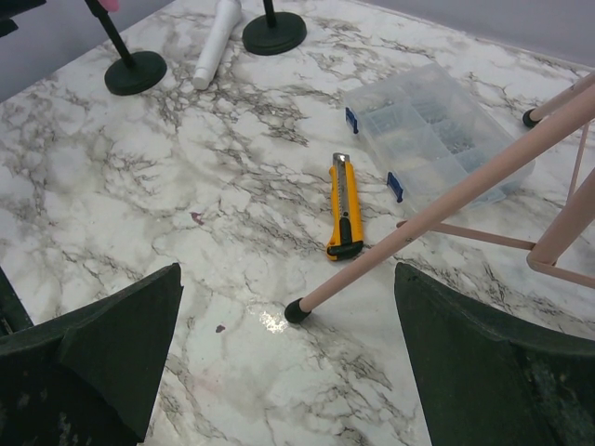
- approach-axis distance from fingertips to the yellow-and-black utility knife at (346, 243): 14.6 cm
- the yellow-and-black utility knife at (346, 243) left/right of gripper: right
